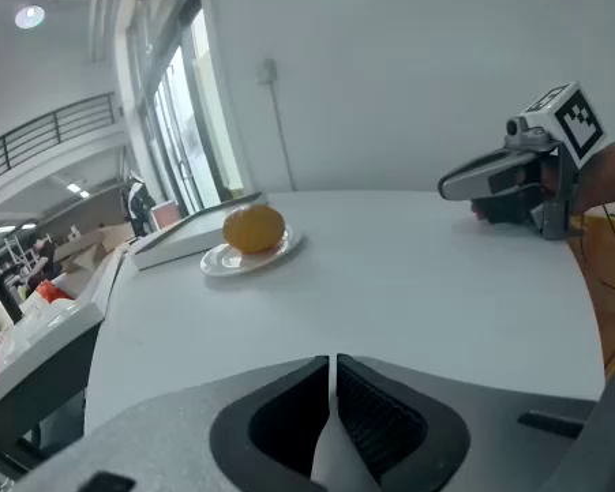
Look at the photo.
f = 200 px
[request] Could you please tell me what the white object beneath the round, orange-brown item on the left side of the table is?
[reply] A white plate
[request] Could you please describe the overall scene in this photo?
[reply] A white table stands against a pale wall, with a rounded yellow-orange item on a white plate and a flat tray-like object behind it. On the right, a hand holds a gripper device with a black-and-white marker on it. Tall windows, an upper railing and a cluttered work area are visible in the background on the left.
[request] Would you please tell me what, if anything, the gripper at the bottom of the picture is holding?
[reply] It isn't holding anything.
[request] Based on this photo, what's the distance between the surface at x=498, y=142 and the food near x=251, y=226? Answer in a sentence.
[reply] The actual distance between the surface at x=498, y=142 and the food near x=251, y=226 is close to 587 mm.
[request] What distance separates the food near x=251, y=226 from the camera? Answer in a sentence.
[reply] The food near x=251, y=226 has a depth from the camera of 257 mm.
